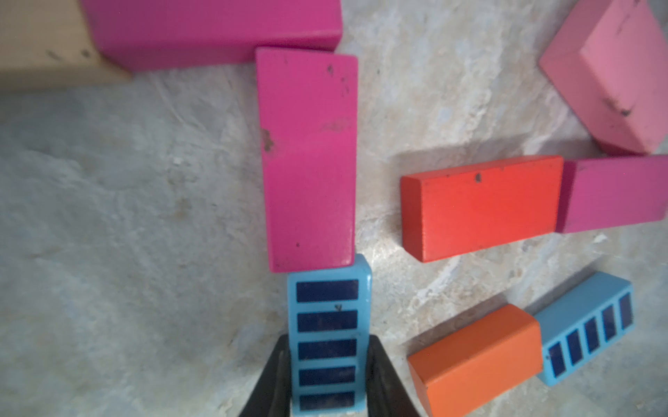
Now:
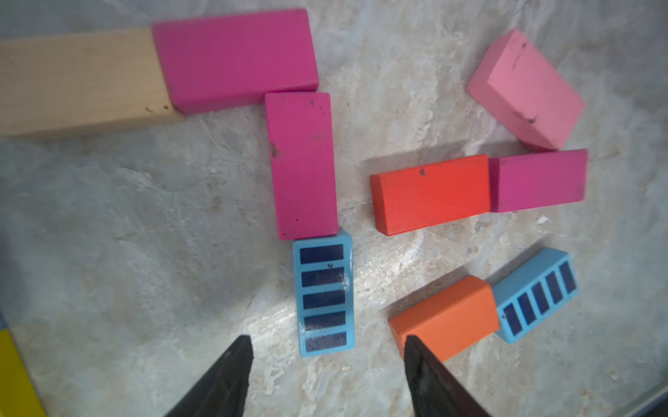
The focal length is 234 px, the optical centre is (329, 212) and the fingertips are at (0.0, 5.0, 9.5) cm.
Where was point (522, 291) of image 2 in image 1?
[573, 328]
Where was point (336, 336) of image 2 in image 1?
[341, 395]
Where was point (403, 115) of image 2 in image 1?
[452, 93]
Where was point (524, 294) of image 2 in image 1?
[575, 331]
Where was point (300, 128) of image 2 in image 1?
[309, 105]
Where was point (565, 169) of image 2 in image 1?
[653, 180]
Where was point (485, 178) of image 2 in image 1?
[556, 189]
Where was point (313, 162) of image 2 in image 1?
[327, 161]
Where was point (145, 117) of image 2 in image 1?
[52, 70]
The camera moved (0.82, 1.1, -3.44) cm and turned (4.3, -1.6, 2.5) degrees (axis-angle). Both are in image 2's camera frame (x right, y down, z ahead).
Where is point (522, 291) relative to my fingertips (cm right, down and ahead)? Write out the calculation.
Same point in image 1: (573, 328)
Lens distortion: small
Corrected for the turn = (573, 328) rotated by (-4.3, 1.6, -2.5) degrees = (603, 343)
Parallax in x = 603 - 522 = 81 px
Pixels from centre = 603 - 329 = 274 px
Depth = (focal length * move right - pixels from centre * move ahead) / parallax = (234 * 0.82 - 274 * (-3.44)) / 81 = (191.88 - (-942.56)) / 81 = 1134.44 / 81 = 14.0 cm
Right of the camera ≈ 11.6 cm
Down from the camera ≈ 4.5 cm
From the fingertips = (right, down, depth) - fingertips = (11.6, 4.5, 14.0) - (0.0, 5.0, 9.5) = (11.6, -0.5, 4.5) cm
Between the fingers? no
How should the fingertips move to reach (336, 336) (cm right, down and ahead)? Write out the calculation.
Same point in image 1: (341, 395)
Lens distortion: small
Corrected for the turn = (341, 395) rotated by (-4.3, 1.6, -2.5) degrees = (357, 425)
Parallax in y = 425 - 336 = 89 px
Pixels from centre = 425 - 212 = 213 px
Depth = (focal length * move down - pixels from centre * move ahead) / parallax = (234 * 1.1 - 213 * (-3.44)) / 89 = (257.4 - (-732.72)) / 89 = 990.12 / 89 = 11.1 cm
Right of the camera ≈ 0.3 cm
Down from the camera ≈ 5.5 cm
From the fingertips = (right, down, depth) - fingertips = (0.3, 5.5, 11.1) - (0.0, 5.0, 9.5) = (0.3, 0.5, 1.6) cm
Between the fingers? maybe
